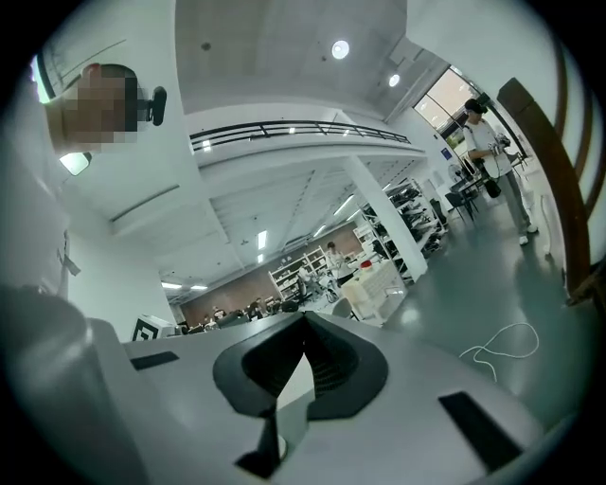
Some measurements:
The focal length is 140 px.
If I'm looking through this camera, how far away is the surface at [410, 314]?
1.3 m
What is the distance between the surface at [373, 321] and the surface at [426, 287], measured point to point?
1.0 m
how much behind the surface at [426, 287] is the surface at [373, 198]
0.7 m
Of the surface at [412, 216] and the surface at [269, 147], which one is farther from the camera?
the surface at [412, 216]
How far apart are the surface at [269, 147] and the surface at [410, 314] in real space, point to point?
2.7 m
